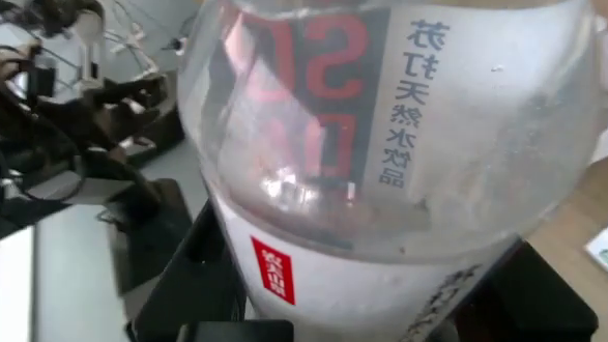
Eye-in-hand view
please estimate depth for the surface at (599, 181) about 48.2 cm
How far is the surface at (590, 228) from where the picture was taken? about 45.0 cm
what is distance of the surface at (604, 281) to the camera about 41.0 cm
